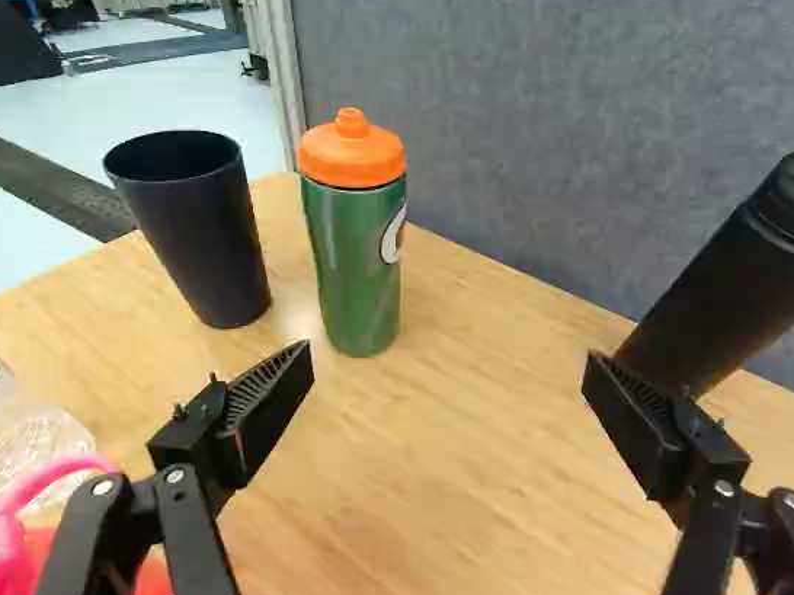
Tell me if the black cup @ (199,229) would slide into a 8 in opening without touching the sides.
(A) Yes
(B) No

A

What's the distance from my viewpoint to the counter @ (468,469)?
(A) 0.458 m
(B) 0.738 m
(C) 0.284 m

C

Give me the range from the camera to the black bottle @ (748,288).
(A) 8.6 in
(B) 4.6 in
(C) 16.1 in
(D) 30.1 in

A

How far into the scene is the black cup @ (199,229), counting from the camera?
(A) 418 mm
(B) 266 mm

B

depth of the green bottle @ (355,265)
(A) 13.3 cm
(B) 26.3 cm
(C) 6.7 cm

B

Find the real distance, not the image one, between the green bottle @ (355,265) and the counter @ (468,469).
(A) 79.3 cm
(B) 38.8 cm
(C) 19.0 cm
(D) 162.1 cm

C

